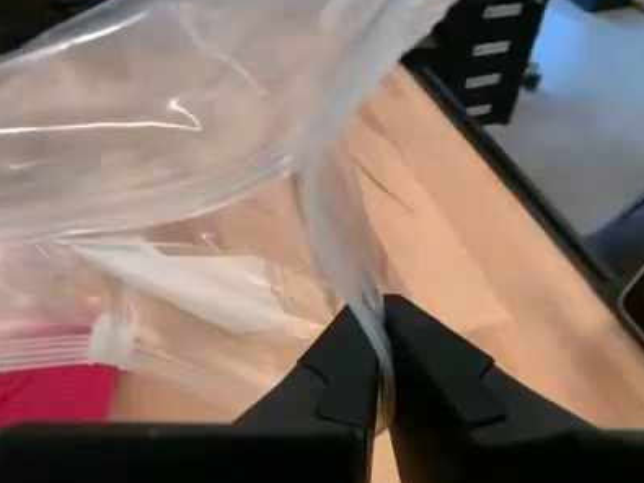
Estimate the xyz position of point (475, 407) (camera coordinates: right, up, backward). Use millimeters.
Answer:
(18, -19, -62)

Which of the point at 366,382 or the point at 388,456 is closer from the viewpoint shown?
the point at 366,382

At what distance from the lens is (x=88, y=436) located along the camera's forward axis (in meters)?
0.04

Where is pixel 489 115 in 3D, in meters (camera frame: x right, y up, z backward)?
(0.215, 0.162, -0.673)

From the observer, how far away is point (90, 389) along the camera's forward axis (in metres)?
0.25

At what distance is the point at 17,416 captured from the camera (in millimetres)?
237

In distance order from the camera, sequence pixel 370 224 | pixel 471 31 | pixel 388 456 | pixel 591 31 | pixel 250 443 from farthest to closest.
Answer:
pixel 591 31
pixel 471 31
pixel 370 224
pixel 388 456
pixel 250 443

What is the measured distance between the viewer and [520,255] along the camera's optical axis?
0.30 metres

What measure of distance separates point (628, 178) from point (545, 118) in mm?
333

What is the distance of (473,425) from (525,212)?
0.29 metres

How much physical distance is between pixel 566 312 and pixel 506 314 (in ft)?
0.10

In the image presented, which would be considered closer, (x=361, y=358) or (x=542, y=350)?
(x=361, y=358)

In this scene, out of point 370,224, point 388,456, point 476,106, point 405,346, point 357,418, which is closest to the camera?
point 357,418

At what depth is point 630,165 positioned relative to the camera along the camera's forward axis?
1.51m

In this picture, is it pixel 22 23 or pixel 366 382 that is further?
pixel 22 23

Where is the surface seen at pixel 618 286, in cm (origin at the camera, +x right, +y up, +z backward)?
(15.3, -2.3, -27.3)

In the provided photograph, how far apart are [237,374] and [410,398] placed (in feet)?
0.61

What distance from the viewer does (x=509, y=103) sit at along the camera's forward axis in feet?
2.19

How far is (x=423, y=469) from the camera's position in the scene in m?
0.07

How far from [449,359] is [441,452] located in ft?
0.05

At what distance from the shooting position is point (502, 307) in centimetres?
28.1

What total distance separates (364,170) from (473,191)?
2.85 inches

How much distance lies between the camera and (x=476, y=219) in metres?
0.32
